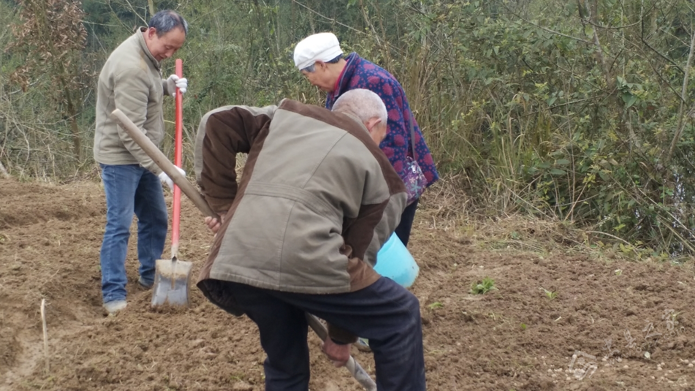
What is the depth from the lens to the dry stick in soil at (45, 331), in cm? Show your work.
Opposite edges: (42, 298), (47, 372)
Actual size across the view: about 34.7 cm
Apparent size = sqrt((47 - 42)^2 + (372 - 298)^2) = 74 px
Focal length: about 650 px
Depth = focal length * actual size / apparent size = 650 * 34.7 / 74 = 304.8 cm
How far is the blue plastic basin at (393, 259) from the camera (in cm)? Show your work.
Opposite edges: (380, 248), (417, 277)
Actual size across the view: about 25.4 cm
Apparent size = sqrt((417 - 380)^2 + (277 - 248)^2) = 47 px
Depth = focal length * actual size / apparent size = 650 * 25.4 / 47 = 351.3 cm
